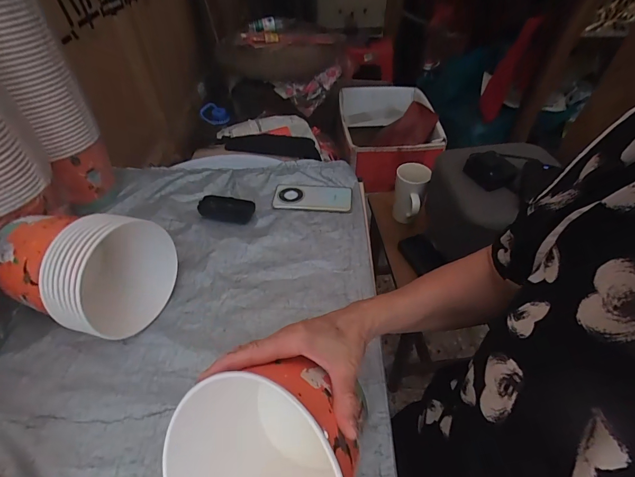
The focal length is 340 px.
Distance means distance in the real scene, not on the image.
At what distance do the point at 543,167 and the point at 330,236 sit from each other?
0.482 m

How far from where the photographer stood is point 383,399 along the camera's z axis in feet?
1.444

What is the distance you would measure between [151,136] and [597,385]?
1244mm

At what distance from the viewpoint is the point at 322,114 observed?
4.843 feet

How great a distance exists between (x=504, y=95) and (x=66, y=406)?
1.994 meters

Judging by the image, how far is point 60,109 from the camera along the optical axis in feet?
1.807

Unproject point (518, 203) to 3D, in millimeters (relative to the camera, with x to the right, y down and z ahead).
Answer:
(385, -67, 658)

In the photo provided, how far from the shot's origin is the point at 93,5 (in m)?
0.797

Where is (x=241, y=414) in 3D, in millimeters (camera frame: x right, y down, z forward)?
(-84, 194, 379)

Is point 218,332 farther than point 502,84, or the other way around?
point 502,84

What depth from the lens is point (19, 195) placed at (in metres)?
0.499

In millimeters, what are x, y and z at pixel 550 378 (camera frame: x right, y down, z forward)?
(158, 95, 234)

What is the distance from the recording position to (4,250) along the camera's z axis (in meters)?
0.446

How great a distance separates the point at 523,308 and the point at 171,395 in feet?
1.359

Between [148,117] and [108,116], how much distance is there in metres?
0.122

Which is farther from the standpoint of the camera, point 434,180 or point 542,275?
point 434,180

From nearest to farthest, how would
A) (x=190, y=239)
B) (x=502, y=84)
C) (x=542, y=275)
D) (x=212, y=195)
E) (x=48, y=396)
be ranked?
(x=542, y=275) < (x=48, y=396) < (x=190, y=239) < (x=212, y=195) < (x=502, y=84)

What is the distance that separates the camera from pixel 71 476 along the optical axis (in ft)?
1.237

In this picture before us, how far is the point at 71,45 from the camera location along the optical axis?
30.63 inches

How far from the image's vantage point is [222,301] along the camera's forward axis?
0.543 metres

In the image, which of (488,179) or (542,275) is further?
(488,179)

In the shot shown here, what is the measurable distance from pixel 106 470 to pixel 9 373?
205 millimetres

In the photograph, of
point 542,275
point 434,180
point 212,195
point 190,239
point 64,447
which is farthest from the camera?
point 434,180
